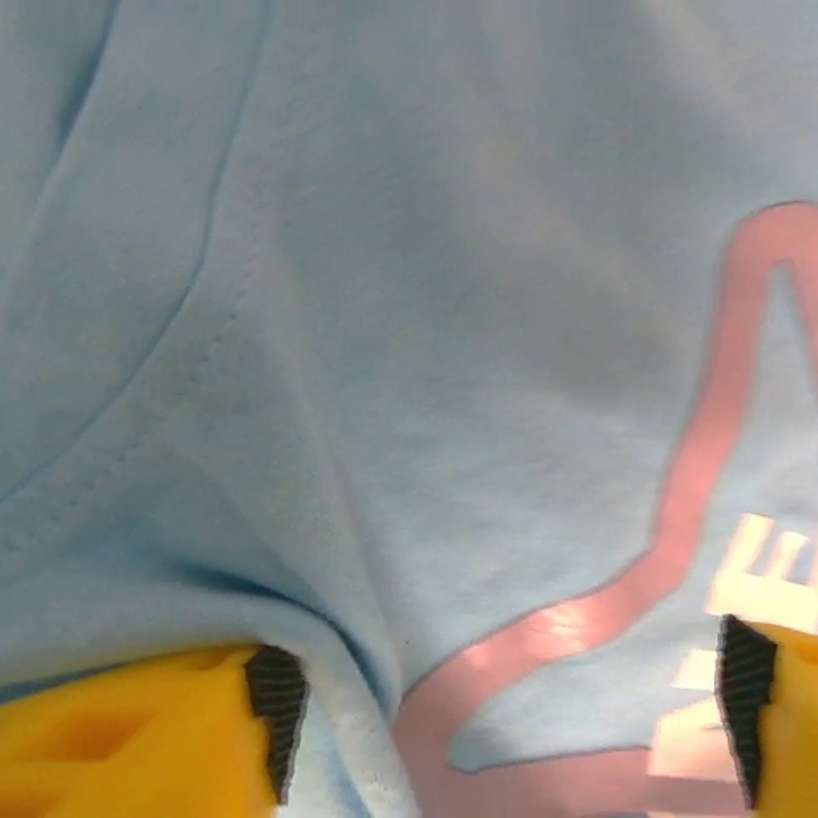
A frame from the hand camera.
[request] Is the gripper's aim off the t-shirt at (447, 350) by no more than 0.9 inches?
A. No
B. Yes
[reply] A
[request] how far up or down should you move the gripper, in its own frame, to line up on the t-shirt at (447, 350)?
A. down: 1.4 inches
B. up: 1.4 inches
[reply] B
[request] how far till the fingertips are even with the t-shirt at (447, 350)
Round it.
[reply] 1 inch
